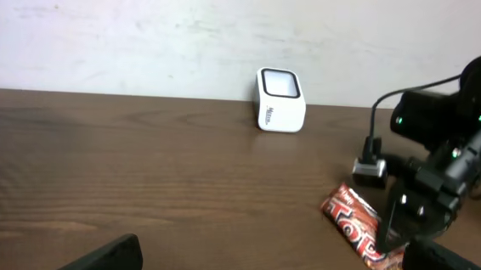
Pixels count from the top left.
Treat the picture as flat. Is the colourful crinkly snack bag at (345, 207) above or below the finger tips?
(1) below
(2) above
(2) above
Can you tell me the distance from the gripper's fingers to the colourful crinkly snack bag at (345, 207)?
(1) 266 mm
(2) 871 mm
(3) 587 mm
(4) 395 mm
(1) 266 mm
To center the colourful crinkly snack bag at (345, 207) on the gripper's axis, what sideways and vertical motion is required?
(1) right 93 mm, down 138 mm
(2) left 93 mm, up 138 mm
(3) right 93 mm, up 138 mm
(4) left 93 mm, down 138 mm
(1) right 93 mm, down 138 mm
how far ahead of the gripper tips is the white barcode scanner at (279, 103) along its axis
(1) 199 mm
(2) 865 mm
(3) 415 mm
(3) 415 mm
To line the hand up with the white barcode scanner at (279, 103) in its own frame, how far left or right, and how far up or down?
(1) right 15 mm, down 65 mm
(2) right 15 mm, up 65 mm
(1) right 15 mm, down 65 mm
